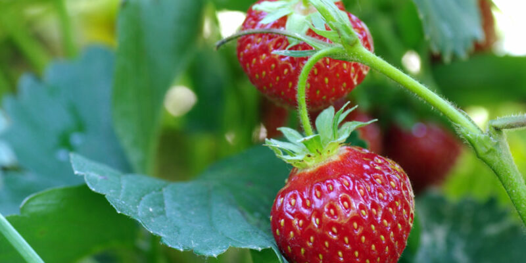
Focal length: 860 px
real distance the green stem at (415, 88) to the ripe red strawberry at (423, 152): 158 mm.
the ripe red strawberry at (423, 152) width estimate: 27 mm.
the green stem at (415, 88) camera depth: 160 mm.
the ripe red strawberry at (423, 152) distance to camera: 315 mm.
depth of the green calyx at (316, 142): 175 mm.
